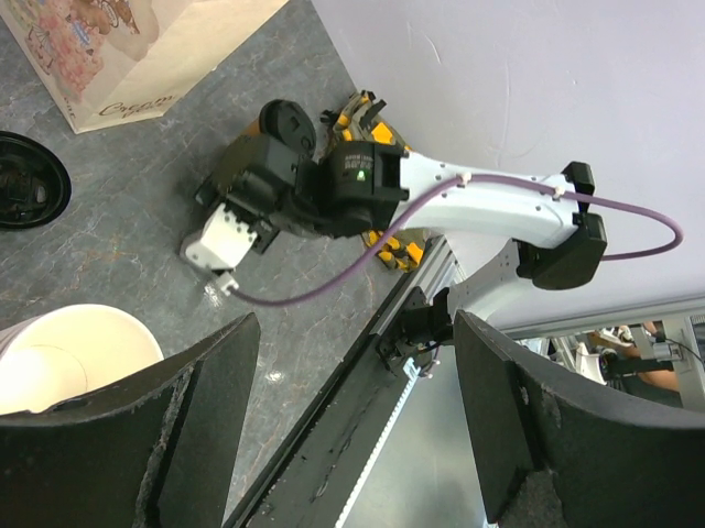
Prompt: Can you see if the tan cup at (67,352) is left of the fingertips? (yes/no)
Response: Yes

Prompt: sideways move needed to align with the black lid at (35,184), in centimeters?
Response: Left 29.6 cm

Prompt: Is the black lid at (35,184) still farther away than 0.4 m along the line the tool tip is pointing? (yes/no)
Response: No

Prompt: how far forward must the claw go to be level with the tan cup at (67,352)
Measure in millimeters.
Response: 65 mm

